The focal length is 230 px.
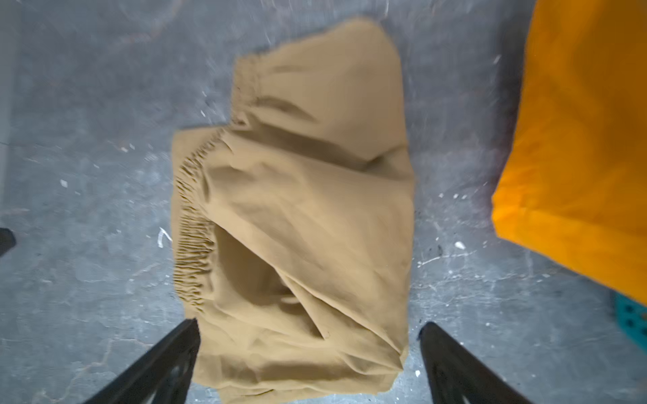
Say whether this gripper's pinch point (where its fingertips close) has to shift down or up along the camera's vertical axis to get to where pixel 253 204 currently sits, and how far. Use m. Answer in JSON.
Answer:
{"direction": "up", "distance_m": 0.048}

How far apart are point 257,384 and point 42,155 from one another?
0.479m

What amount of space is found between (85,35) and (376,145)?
480mm

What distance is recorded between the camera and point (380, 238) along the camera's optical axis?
19.2cm

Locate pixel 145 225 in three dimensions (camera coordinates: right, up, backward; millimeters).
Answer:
(-234, -31, -319)

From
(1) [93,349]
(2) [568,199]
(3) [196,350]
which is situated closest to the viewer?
(3) [196,350]

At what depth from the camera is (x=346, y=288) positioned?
0.611 feet

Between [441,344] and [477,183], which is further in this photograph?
[477,183]

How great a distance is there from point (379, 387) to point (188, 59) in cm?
42.6

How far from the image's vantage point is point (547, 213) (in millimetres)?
180

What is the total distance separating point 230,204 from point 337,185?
0.096 m

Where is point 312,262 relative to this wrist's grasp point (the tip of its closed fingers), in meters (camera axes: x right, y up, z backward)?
(0.002, 0.003, -0.095)

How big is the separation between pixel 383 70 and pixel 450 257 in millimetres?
192

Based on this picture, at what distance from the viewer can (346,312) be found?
0.604ft

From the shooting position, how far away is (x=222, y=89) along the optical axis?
0.296 metres

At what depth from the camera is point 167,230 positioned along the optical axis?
0.310m

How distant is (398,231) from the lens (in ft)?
0.648

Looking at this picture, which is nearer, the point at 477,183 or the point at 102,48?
the point at 477,183

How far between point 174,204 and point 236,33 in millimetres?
224

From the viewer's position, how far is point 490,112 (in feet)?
0.742

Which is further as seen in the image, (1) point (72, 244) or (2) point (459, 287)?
(1) point (72, 244)

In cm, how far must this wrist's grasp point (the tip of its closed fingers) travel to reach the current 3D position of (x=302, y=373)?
16.9

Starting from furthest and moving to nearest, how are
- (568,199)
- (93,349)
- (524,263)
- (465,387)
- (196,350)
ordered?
(93,349) → (524,263) → (568,199) → (196,350) → (465,387)

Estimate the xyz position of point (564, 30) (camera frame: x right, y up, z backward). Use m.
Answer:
(0.187, 0.118, -0.168)

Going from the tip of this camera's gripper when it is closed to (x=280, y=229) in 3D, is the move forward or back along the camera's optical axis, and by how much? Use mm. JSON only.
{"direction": "forward", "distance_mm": 99}

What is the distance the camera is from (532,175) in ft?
0.623

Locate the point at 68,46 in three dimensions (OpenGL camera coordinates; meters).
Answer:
(-0.390, 0.234, -0.364)
